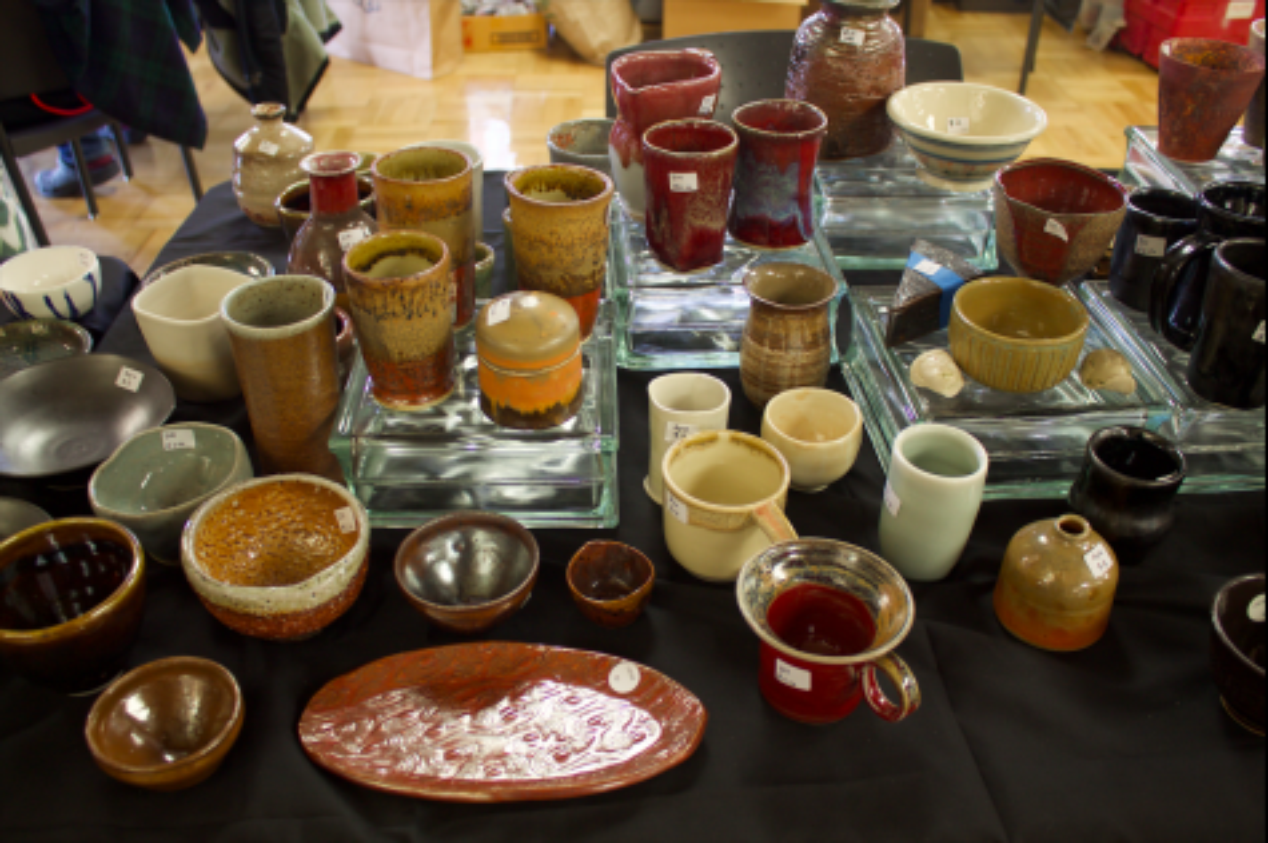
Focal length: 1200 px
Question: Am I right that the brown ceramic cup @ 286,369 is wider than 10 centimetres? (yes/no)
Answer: no

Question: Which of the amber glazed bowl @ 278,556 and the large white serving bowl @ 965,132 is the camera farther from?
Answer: large white serving bowl

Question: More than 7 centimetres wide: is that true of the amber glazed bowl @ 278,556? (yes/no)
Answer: yes

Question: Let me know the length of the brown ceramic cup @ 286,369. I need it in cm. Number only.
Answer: 14.3

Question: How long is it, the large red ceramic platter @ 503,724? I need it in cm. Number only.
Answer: 25.9

